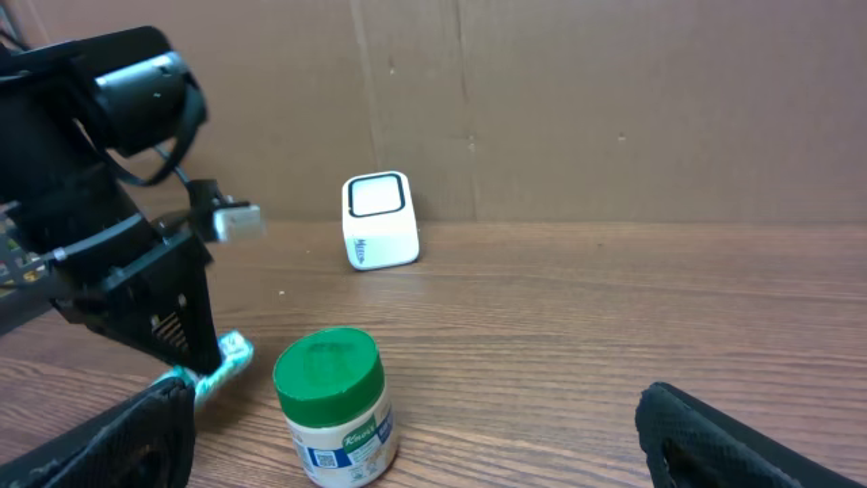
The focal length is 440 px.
> In this image, is the container @ 329,373 less than 100 millimetres from the tips of the fingers?
Nope.
